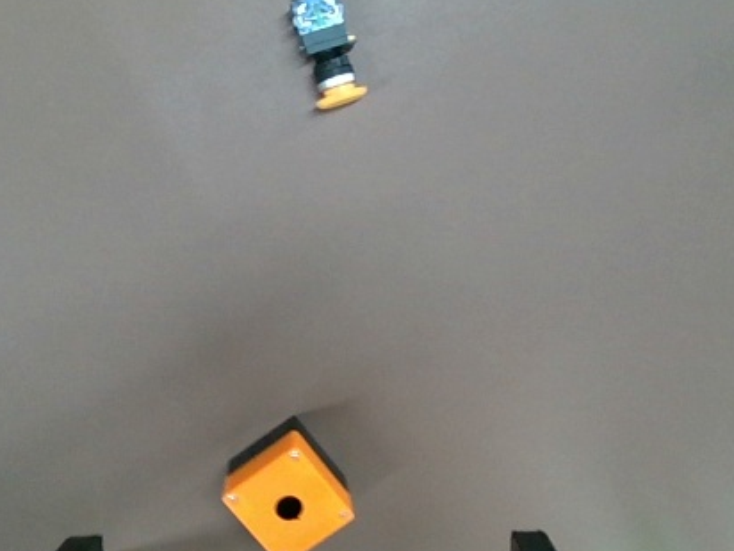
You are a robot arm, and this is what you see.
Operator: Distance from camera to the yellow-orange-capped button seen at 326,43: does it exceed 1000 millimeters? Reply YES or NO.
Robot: NO
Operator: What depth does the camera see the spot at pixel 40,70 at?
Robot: 501 millimeters
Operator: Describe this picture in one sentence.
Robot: An orange and black box with a round hole in its face and a push button with a yellow-orange cap lie apart on a plain grey-brown surface, with dark gripper tips showing at the bottom edge.
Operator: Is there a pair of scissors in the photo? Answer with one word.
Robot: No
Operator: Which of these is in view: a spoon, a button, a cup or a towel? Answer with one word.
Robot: Button
